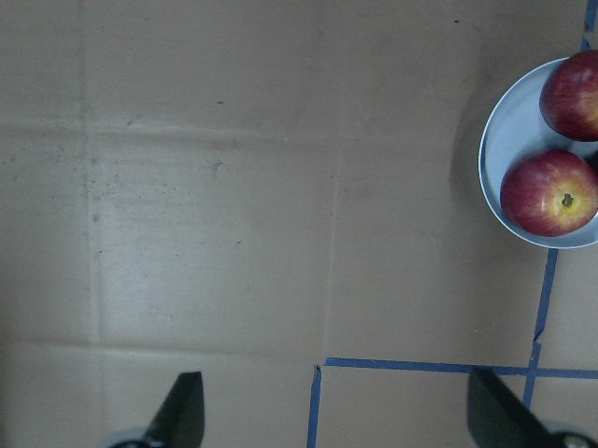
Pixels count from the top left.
Estimate how far the apple at (548, 189) sits to the left or right of the gripper tips. Give it in inches.
right by 7.9 inches
Along the approach direction, how far is the apple at (548, 189) past the fingertips in inches?
~8.8 inches
In its own camera frame, must the tool tip rise or drop to point straight at the apple at (548, 189)?
up
